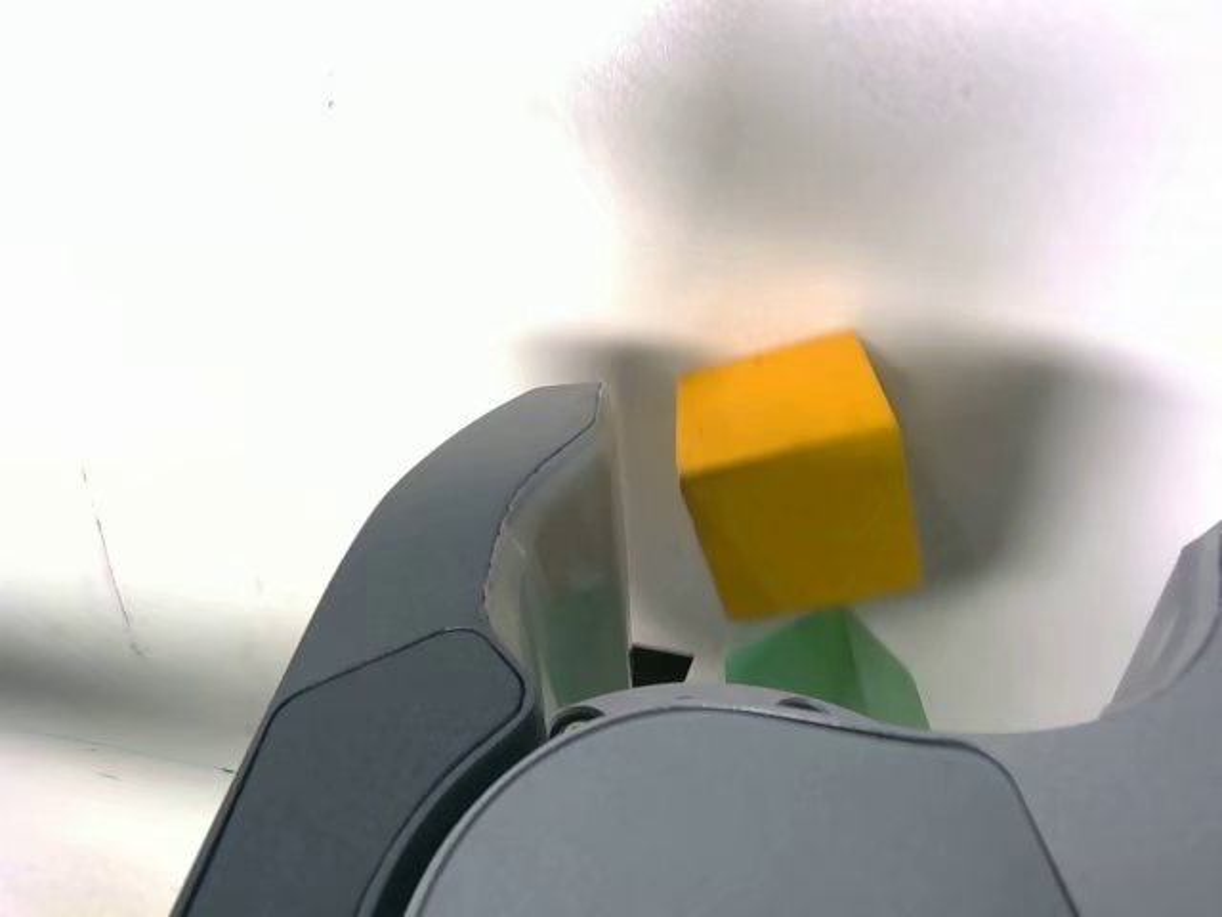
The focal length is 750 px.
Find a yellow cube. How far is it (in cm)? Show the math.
Pixel: (797, 472)
Edge pixels: (688, 508), (904, 452)
Apparent size = √((904 − 688)² + (508 − 452)²) = 223 px
Real size ≈ 3.8 cm
Distance from the camera = focal length × real size ÷ apparent size = 750 × 3.8 ÷ 223 = 12.8 cm
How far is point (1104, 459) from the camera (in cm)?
17.2
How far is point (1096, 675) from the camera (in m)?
0.21
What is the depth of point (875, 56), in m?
0.13
